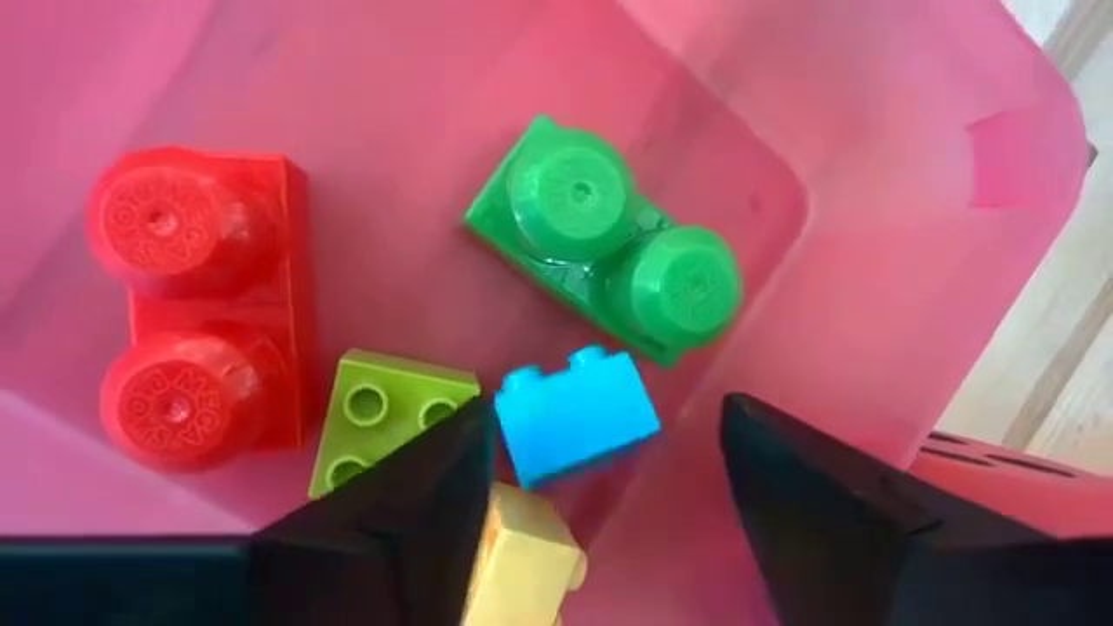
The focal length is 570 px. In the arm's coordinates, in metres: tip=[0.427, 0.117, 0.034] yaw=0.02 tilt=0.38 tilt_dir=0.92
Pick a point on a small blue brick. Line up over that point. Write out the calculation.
Small blue brick: pixel (578, 414)
Spot straight below the gripper: (589, 399)
Offset right in the image ≈ -0.002 m
Offset up in the image ≈ -0.004 m
Image right, in the arm's axes = (cos(yaw), sin(yaw)) = (cos(0.02), sin(0.02)) = (1.000, 0.020)
Image up, in the arm's axes = (-sin(yaw), cos(yaw)) = (-0.020, 1.000)
Move = offset right × image right + offset up × image up = -0.002 × (1.000, 0.020) + (-0.004) × (-0.020, 1.000) = (-0.002, -0.004) m
Target = tip + move = (0.427, 0.117) + (-0.002, -0.004) = (0.425, 0.113) m
Distance to move = √((-0.002)² + (-0.004)²) = 0.004 m
Lined up before moving (within 0.02 m)? 0.004 < 0.02, so yes
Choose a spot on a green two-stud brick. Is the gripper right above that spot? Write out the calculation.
Green two-stud brick: pixel (607, 244)
Spot straight below the gripper: (589, 399)
Offset right in the image ≈ 0.002 m
Offset up in the image ≈ 0.034 m
Image right, in the arm's axes = (cos(yaw), sin(yaw)) = (cos(0.02), sin(0.02)) = (1.000, 0.020)
Image up, in the arm's axes = (-sin(yaw), cos(yaw)) = (-0.020, 1.000)
Move = offset right × image right + offset up × image up = 0.002 × (1.000, 0.020) + 0.034 × (-0.020, 1.000) = (0.001, 0.034) m
Target = tip + move = (0.427, 0.117) + (0.001, 0.034) = (0.428, 0.151) m
Distance to move = √(0.001² + 0.034²) = 0.034 m
Lined up (within 0.02 m)? 0.034 ≥ 0.02, so no
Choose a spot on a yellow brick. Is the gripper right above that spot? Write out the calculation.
Yellow brick: pixel (520, 557)
Spot straight below the gripper: (589, 399)
Offset right in the image ≈ -0.016 m
Offset up in the image ≈ -0.034 m
Image right, in the arm's axes = (cos(yaw), sin(yaw)) = (cos(0.02), sin(0.02)) = (1.000, 0.020)
Image up, in the arm's axes = (-sin(yaw), cos(yaw)) = (-0.020, 1.000)
Move = offset right × image right + offset up × image up = -0.016 × (1.000, 0.020) + (-0.034) × (-0.020, 1.000) = (-0.015, -0.034) m
Target = tip + move = (0.427, 0.117) + (-0.015, -0.034) = (0.412, 0.083) m
Distance to move = √((-0.015)² + (-0.034)²) = 0.037 m
Lined up (within 0.02 m)? 0.037 ≥ 0.02, so no
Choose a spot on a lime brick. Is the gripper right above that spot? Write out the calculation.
Lime brick: pixel (392, 418)
Spot straight below the gripper: (589, 399)
Offset right in the image ≈ -0.043 m
Offset up in the image ≈ -0.003 m
Image right, in the arm's axes = (cos(yaw), sin(yaw)) = (cos(0.02), sin(0.02)) = (1.000, 0.020)
Image up, in the arm's axes = (-sin(yaw), cos(yaw)) = (-0.020, 1.000)
Move = offset right × image right + offset up × image up = -0.043 × (1.000, 0.020) + (-0.003) × (-0.020, 1.000) = (-0.043, -0.004) m
Target = tip + move = (0.427, 0.117) + (-0.043, -0.004) = (0.384, 0.113) m
Distance to move = √((-0.043)² + (-0.004)²) = 0.043 m
Lined up (within 0.02 m)? 0.043 ≥ 0.02, so no
